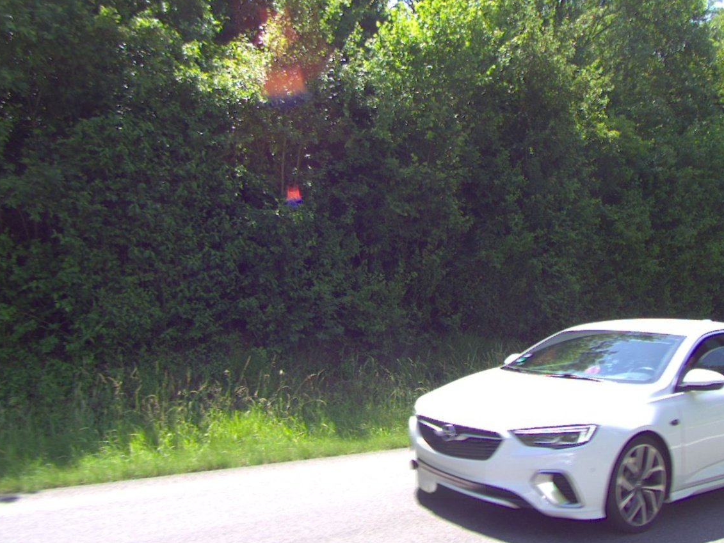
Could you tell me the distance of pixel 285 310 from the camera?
461 inches

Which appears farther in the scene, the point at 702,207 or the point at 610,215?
the point at 702,207

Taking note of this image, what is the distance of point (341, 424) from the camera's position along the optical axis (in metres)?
8.17

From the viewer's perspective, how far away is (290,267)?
38.0 ft

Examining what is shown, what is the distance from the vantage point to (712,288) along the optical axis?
65.7 ft

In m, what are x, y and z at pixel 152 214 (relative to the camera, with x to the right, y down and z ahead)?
(-3.36, -0.87, 9.88)

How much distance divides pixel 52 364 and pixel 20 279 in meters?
1.44

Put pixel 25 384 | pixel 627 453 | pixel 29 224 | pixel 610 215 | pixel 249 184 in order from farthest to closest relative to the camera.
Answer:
pixel 610 215, pixel 249 184, pixel 29 224, pixel 25 384, pixel 627 453

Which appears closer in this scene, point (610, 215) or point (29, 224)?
point (29, 224)

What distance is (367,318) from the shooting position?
12654 mm

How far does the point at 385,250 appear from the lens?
14.3m

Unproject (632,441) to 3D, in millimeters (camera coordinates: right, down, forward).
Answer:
(2128, 1296, 5141)

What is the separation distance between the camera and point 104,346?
9.60 m

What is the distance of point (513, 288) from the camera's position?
15.0 metres

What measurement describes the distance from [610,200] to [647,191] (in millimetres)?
960

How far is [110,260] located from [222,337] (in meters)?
2.33

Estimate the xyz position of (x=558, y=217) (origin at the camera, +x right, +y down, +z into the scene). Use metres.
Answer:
(4.59, -1.21, 15.47)

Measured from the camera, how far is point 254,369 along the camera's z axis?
10735 millimetres

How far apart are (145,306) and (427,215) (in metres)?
7.21

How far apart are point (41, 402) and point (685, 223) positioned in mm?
16703

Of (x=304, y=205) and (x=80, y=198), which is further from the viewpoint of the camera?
(x=304, y=205)

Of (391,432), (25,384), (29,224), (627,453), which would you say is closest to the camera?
(627,453)

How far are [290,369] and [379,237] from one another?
10.9 feet
